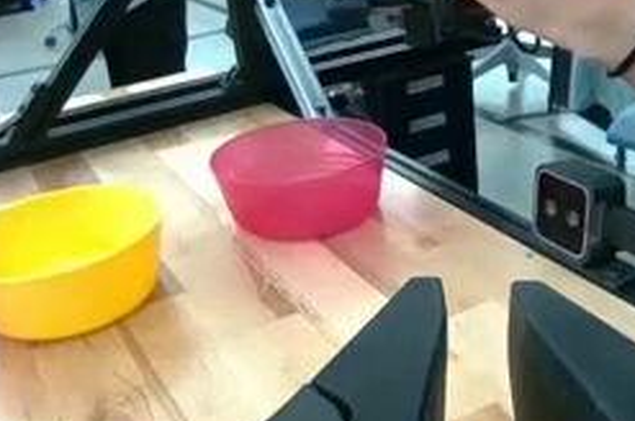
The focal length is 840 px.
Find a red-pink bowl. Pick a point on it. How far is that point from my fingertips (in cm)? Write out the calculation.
Where the fingertips would meet: pixel (484, 336), depth: about 11.0 cm
Red-pink bowl: pixel (325, 183), depth: about 51.9 cm
Forward = object depth - fingertip depth = 51.9 - 11.0 = 40.9 cm
Right of the fingertips: about -6.1 cm
Down from the fingertips: about -2.4 cm
Total distance = sqrt(forward^2 + right^2 + down^2) = sqrt(40.9^2 + (-6.1)^2 + (-2.4)^2) = 41.4 cm
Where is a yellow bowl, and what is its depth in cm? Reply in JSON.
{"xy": [50, 245], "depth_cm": 52.3}
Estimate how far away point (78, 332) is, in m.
0.45
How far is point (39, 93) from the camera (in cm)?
73.5
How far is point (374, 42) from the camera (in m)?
0.94
